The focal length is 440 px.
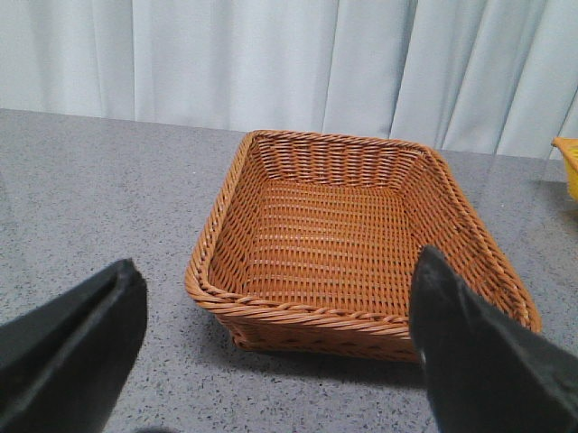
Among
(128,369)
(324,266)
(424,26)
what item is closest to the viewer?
(128,369)

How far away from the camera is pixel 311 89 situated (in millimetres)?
719

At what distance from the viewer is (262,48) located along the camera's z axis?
69.3 cm

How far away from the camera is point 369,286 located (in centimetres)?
39.6

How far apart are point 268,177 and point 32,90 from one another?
17.74 inches

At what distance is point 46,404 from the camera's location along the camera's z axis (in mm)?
69

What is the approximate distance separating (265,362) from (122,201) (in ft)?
0.928

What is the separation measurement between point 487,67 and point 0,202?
691 mm

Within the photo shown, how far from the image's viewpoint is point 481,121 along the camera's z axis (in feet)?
2.450

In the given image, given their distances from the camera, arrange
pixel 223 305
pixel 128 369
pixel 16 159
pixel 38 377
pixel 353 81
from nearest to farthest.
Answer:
pixel 38 377, pixel 128 369, pixel 223 305, pixel 16 159, pixel 353 81

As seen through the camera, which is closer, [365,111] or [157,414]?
[157,414]

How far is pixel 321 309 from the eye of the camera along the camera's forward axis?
279 millimetres

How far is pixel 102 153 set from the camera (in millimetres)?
625

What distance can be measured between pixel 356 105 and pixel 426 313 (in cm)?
65.6

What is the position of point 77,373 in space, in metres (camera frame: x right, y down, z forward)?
(-0.036, 0.030, 0.077)

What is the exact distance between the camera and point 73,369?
0.247 feet

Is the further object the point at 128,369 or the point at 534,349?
the point at 128,369

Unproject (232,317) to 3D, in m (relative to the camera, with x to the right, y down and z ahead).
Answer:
(-0.036, 0.075, 0.277)

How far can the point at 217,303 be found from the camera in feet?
0.909

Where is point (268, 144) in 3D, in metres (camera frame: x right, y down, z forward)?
(-0.027, -0.066, 0.565)

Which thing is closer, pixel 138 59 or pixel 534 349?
pixel 534 349

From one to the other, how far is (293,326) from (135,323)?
0.644ft

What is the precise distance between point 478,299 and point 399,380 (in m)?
0.260
